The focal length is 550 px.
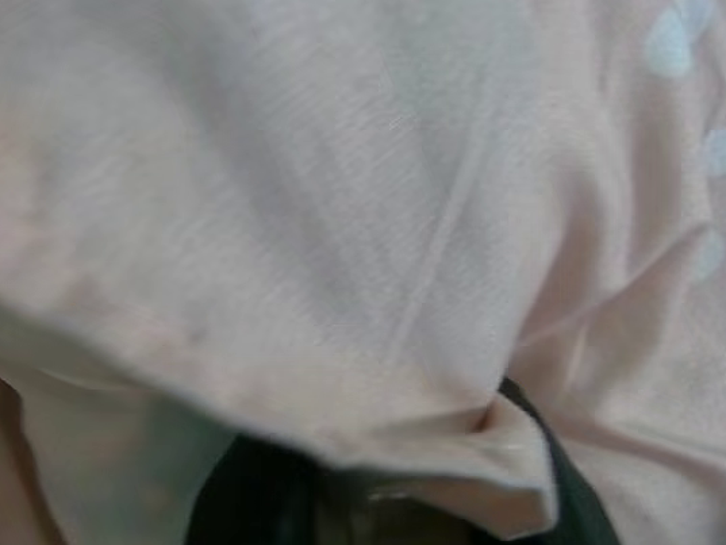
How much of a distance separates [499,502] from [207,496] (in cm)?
3.6

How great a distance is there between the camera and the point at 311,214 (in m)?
0.070

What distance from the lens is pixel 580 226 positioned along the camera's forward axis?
0.290 feet

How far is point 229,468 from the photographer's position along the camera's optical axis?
6.5cm

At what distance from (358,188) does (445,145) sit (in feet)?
0.040

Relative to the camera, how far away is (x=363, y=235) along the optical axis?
73 millimetres

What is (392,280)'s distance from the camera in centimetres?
7.5

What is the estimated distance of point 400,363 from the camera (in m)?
0.075

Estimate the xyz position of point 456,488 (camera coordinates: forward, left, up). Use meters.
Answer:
(0.068, -0.012, -0.027)

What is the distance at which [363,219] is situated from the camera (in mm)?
73

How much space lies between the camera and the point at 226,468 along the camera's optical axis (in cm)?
6.5

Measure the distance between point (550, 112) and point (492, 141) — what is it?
0.015m

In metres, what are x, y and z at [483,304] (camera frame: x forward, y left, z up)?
(0.079, -0.017, -0.005)

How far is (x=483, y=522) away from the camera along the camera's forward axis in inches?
2.57

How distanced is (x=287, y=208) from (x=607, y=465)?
74mm

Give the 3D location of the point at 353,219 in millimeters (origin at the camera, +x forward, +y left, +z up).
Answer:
(72, 1, 7)
